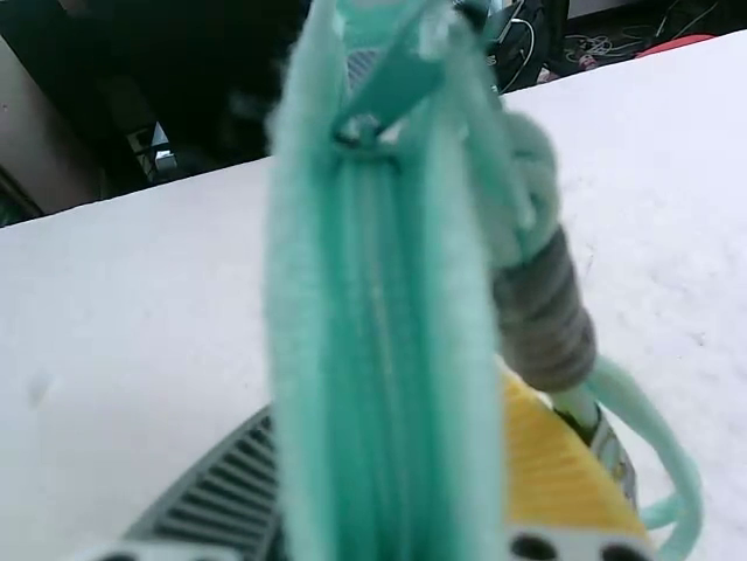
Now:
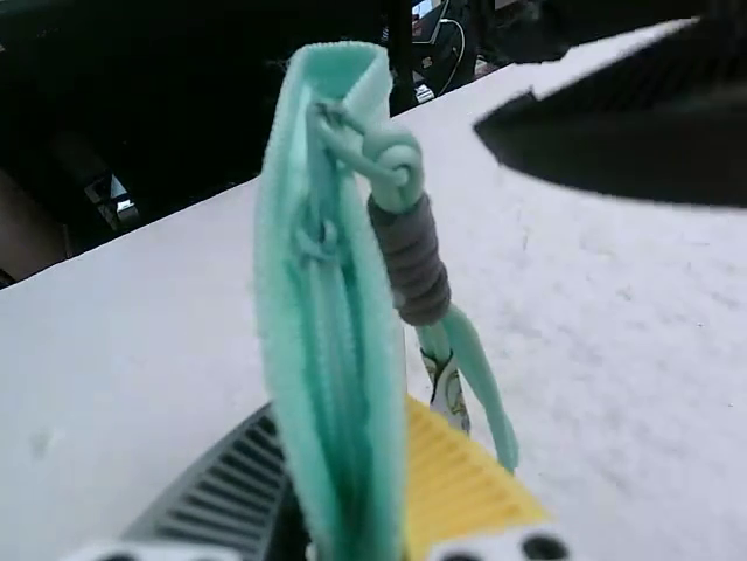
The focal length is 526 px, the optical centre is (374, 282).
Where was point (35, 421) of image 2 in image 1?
[35, 366]
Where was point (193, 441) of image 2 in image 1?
[196, 417]
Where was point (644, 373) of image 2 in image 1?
[711, 432]
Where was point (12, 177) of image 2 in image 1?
[58, 112]
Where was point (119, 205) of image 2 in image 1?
[159, 153]
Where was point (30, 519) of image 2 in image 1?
[11, 471]
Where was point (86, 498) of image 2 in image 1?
[74, 459]
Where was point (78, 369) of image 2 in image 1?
[89, 319]
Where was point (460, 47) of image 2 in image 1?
[528, 50]
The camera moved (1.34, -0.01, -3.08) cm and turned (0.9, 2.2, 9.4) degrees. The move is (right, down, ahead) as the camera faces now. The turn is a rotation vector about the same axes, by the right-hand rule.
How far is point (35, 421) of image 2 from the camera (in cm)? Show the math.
In image 1: (35, 366)
Lens distortion: small
Corrected for the turn = (35, 366) rotated by (-0.9, -2.2, -9.4) degrees = (24, 434)
Shift in y = 434 - 421 = 13 px
Pixels from centre = 434 - 282 = 152 px
Depth = (focal length × move down - pixels from centre × move ahead) / shift = (526 × (-0.01) - 152 × (-3.08)) / 13 = (-5.26 - (-468.16)) / 13 = 462.9 / 13 = 35.6 cm
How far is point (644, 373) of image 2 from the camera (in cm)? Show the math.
In image 1: (711, 432)
Lens distortion: small
Corrected for the turn = (711, 432) rotated by (-0.9, -2.2, -9.4) degrees = (704, 383)
Shift in x = 704 - 644 = 60 px
Pixels from centre = 704 - 374 = 330 px
Depth = (focal length × move right - pixels from centre × move ahead) / shift = (526 × 1.34 - 330 × (-3.08)) / 60 = (704.84 - (-1016.4)) / 60 = 1721.24 / 60 = 28.7 cm
